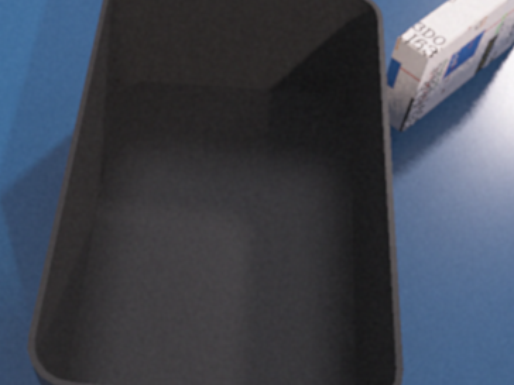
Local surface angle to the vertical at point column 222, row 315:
90 degrees
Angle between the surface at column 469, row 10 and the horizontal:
0 degrees
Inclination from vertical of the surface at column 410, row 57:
1 degree
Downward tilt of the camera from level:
54 degrees
